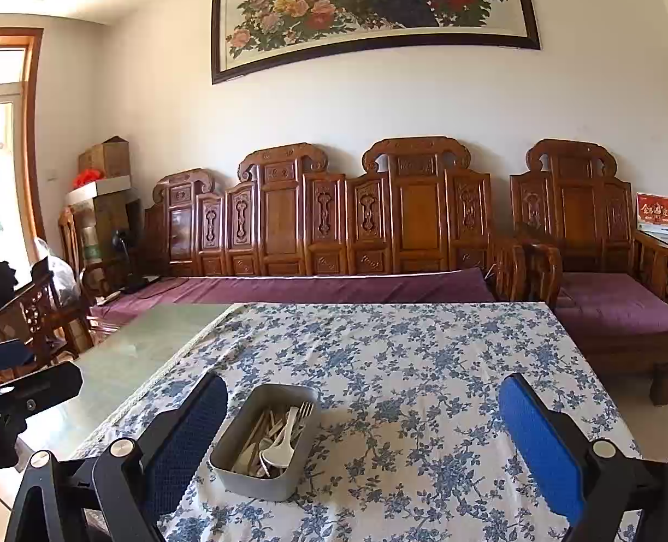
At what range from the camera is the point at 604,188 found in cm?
123.8

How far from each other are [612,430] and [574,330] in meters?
0.610

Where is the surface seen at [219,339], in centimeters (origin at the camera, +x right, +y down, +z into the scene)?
(-31.6, 18.4, 87.6)

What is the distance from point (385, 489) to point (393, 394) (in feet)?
0.712

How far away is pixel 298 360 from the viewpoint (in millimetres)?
742

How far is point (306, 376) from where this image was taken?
678mm

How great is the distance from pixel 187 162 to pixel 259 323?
4.851 ft

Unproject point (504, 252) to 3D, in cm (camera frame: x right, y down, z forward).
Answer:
(61.3, -7.2, 110.2)

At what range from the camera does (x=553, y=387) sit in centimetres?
51.1

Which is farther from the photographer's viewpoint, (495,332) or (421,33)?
(421,33)

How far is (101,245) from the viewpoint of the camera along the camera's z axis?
1775 millimetres

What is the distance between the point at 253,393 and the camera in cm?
55.6

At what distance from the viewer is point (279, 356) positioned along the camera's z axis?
769 mm

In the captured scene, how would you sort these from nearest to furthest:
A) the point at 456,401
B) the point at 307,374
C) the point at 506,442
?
the point at 506,442, the point at 456,401, the point at 307,374

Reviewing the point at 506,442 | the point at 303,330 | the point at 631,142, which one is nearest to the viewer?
the point at 506,442

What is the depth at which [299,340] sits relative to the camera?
2.715 feet

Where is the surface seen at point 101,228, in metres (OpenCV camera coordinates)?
(-1.508, -0.284, 1.790)

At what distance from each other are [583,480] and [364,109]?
5.747 feet

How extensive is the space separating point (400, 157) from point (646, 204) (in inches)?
53.59

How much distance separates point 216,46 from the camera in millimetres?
1630

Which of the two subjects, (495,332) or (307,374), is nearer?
(307,374)

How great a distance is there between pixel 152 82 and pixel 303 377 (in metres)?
2.279

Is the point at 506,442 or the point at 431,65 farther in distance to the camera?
the point at 431,65
